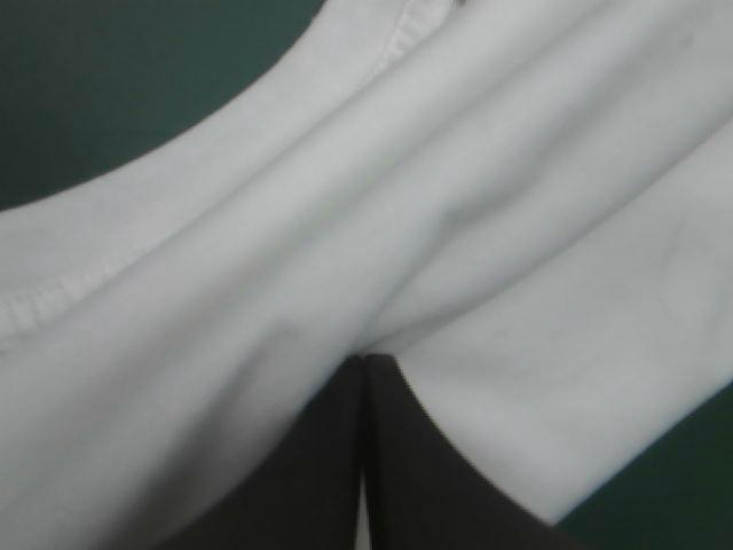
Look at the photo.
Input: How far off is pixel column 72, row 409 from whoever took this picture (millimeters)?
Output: 112 millimeters
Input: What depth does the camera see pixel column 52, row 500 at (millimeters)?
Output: 110 millimeters
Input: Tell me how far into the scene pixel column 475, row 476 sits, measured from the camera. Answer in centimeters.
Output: 7.4 centimeters
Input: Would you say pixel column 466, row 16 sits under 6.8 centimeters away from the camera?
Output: no
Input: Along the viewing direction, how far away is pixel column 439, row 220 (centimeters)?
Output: 12.6 centimeters
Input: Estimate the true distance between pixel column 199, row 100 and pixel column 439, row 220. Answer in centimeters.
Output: 5.8 centimeters
